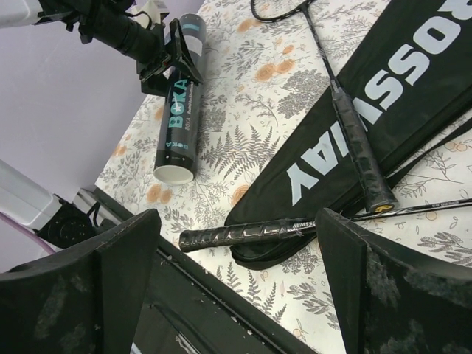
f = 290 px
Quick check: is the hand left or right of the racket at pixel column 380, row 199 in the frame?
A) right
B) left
B

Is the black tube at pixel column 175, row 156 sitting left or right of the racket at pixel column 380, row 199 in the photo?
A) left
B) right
A

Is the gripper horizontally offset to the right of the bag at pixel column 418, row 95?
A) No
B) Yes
A

